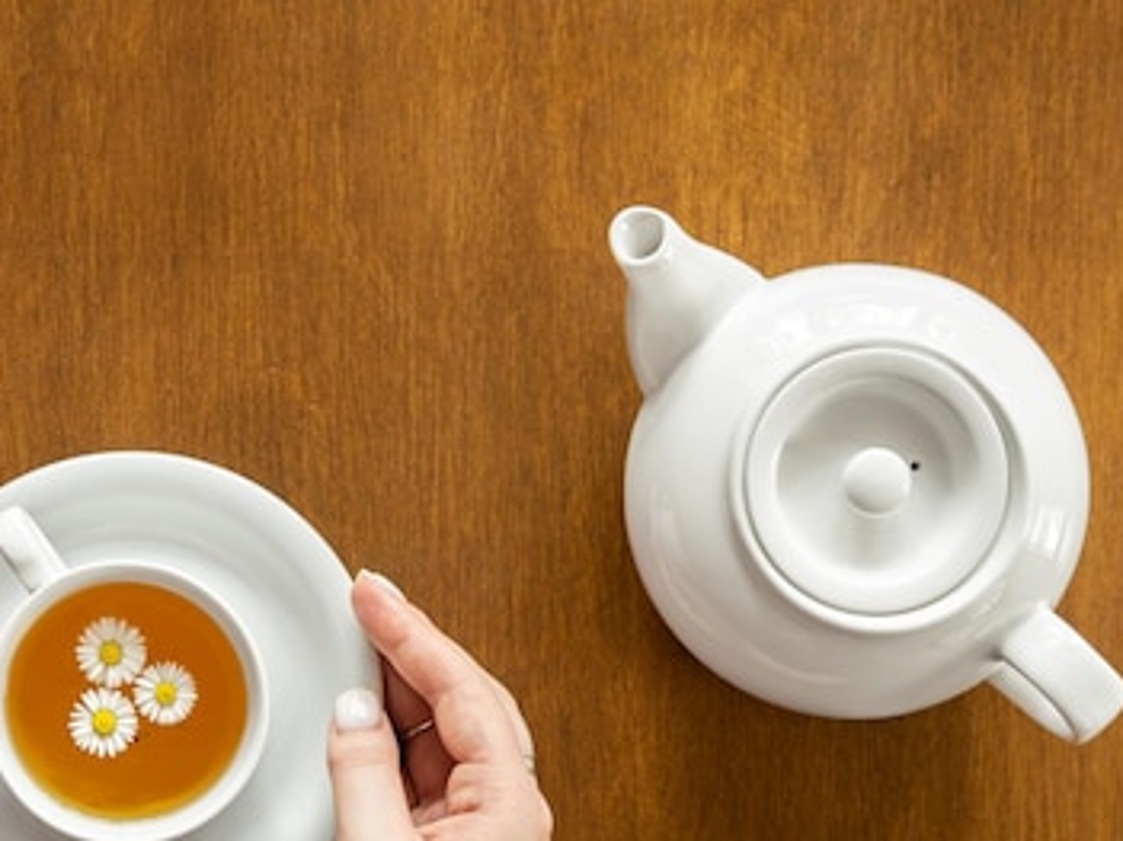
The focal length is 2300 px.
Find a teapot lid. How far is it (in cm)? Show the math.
Position in the image: (878, 481)
Opposite edges: (791, 583), (964, 375)
Apparent span = sqrt((964 - 791)^2 + (583 - 375)^2) = 271 px
True span: about 7.7 cm
Depth = focal length * true span / apparent span = 2300 * 7.7 / 271 = 65.4 cm
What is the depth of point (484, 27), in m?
0.743
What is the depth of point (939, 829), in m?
0.757
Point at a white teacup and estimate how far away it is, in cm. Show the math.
Position in the image: (119, 695)
Opposite edges: (4, 510), (199, 826)
Apparent span = sqrt((199 - 4)^2 + (826 - 510)^2) = 371 px
True span: about 11.3 cm
Depth = focal length * true span / apparent span = 2300 * 11.3 / 371 = 70.1 cm
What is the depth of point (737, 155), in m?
0.746
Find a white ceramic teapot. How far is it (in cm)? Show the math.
Position in the image: (855, 484)
Opposite edges: (612, 247), (1099, 727)
Apparent span = sqrt((1099 - 612)^2 + (727 - 247)^2) = 684 px
True span: about 19.6 cm
Depth = focal length * true span / apparent span = 2300 * 19.6 / 684 = 65.9 cm
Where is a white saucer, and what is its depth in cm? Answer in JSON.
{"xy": [283, 634], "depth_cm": 72.0}
